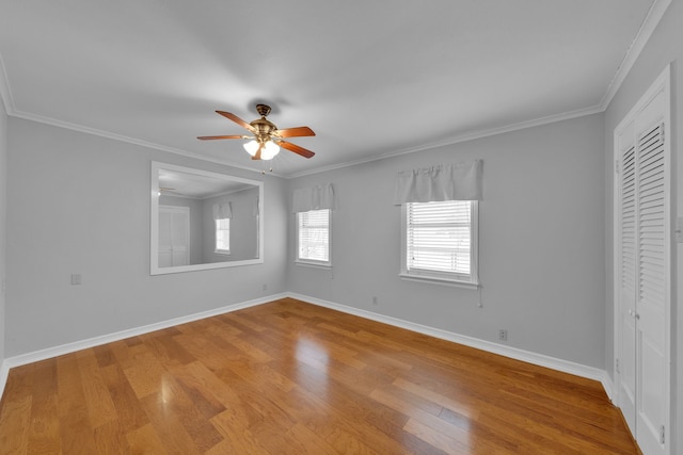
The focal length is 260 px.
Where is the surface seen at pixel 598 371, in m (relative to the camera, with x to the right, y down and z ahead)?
(2.39, 1.34, 2.38)

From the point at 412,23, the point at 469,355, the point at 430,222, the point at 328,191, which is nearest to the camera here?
the point at 412,23

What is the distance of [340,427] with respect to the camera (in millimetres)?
1802

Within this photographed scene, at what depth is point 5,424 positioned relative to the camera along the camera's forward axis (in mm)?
1805

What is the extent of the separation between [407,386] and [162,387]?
2.16 m

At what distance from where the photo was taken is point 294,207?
5.16 metres

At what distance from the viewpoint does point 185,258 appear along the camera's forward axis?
3.91m

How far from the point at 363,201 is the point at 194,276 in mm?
2905

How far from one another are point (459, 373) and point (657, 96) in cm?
249

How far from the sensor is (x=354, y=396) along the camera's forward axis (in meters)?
2.14

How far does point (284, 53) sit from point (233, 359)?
291cm

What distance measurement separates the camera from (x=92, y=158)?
121 inches

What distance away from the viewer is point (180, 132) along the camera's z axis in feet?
10.2

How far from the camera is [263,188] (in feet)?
16.1

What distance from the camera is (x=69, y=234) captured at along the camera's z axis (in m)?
2.92

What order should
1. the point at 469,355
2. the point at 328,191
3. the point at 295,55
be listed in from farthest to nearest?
the point at 328,191
the point at 469,355
the point at 295,55

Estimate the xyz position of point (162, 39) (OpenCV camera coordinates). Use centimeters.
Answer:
(-111, -116, 158)

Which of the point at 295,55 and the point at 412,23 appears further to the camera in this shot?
the point at 295,55

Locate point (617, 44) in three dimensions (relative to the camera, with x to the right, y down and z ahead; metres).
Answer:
(1.74, -1.16, 1.61)

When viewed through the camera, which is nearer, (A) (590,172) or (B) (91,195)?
(A) (590,172)

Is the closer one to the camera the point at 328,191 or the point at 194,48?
the point at 194,48

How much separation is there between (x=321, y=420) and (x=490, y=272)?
2.37 metres

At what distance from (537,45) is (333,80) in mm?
1368
